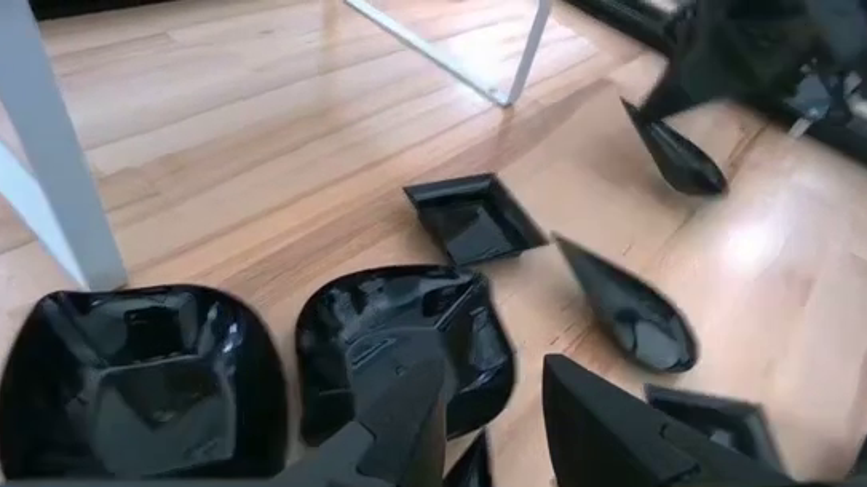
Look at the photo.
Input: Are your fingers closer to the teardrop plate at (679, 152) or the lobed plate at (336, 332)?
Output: The lobed plate.
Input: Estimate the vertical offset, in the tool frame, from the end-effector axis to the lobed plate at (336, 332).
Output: 3.1 cm down.
